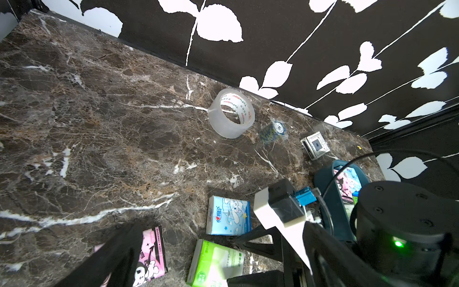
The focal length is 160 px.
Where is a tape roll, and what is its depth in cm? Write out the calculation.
Pixel: (230, 98)
Opposite edges: (214, 130), (246, 97)
Size in pixels = √((246 - 214)² + (130 - 97)²) = 46 px
True size ≈ 10.7 cm
Depth = focal length · true size / size in pixels = 160 · 10.7 / 46 = 37.2 cm
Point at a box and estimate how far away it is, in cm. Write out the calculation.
Pixel: (228, 213)
Opposite edges: (207, 215), (249, 216)
Size in pixels = √((249 - 207)² + (216 - 215)²) = 42 px
True size ≈ 7.4 cm
Depth = focal length · true size / size in pixels = 160 · 7.4 / 42 = 28.2 cm
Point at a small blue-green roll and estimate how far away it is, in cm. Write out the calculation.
Pixel: (275, 129)
Opposite edges: (260, 139), (283, 124)
Size in pixels = √((283 - 260)² + (139 - 124)²) = 27 px
True size ≈ 6.5 cm
Depth = focal length · true size / size in pixels = 160 · 6.5 / 27 = 38.5 cm
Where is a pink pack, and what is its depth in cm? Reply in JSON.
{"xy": [152, 268], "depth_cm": 19.2}
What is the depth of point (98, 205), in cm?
21.6
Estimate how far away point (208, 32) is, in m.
0.36
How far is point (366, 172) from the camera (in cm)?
60.3
